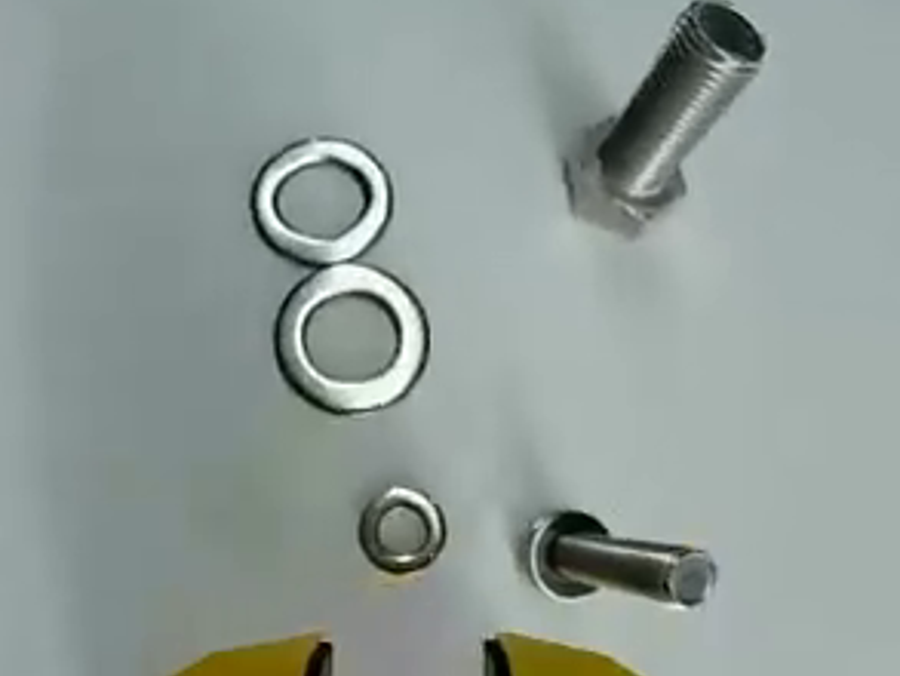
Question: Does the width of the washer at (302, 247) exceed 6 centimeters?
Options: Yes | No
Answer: No

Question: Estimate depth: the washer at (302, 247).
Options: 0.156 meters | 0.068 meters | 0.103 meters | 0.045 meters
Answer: 0.156 meters

